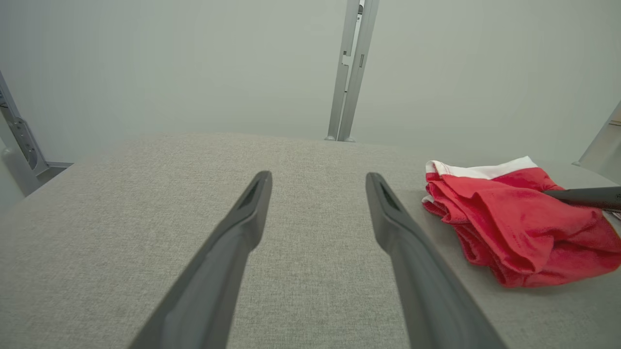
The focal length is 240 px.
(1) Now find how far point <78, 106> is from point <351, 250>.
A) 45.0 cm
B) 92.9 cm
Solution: B) 92.9 cm
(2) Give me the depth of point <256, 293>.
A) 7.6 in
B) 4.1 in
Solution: A) 7.6 in
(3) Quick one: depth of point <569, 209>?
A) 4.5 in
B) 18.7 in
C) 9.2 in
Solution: C) 9.2 in
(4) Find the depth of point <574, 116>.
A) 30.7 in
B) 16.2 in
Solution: A) 30.7 in
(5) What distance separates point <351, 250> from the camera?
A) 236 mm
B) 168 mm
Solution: A) 236 mm
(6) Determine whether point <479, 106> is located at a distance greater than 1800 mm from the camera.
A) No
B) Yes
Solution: A) No
